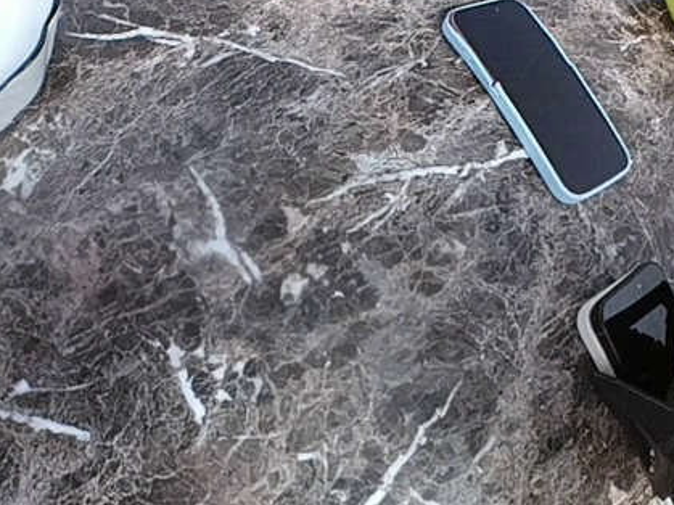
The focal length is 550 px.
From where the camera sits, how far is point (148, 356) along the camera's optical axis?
24.8cm

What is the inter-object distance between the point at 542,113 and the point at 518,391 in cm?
17.3

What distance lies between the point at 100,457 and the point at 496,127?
290 mm

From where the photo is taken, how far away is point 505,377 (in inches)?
11.09

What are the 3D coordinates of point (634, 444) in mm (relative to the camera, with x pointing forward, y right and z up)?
(263, 165, -105)

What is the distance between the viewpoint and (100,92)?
28.3cm

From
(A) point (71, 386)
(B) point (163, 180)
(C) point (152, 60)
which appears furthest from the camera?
(C) point (152, 60)

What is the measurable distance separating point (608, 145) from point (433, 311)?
0.570 ft

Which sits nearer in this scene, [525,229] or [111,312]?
[111,312]

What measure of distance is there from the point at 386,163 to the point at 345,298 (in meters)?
0.082

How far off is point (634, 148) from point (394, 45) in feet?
0.616

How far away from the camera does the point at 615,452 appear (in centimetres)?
28.1

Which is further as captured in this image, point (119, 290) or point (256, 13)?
point (256, 13)

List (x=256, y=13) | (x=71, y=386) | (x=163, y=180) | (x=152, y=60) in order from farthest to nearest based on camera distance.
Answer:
(x=256, y=13) → (x=152, y=60) → (x=163, y=180) → (x=71, y=386)

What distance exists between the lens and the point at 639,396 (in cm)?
24.8

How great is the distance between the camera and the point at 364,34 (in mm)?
332

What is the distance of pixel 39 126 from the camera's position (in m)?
0.269

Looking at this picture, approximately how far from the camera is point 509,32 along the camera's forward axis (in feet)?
1.125

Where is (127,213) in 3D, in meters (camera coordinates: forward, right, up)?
(0.266, -0.106, 0.020)

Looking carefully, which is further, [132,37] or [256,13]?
[256,13]

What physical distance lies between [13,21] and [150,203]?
0.145 m

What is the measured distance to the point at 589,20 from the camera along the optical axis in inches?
15.37

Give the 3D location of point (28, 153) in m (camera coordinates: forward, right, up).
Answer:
(0.264, -0.166, 0.055)
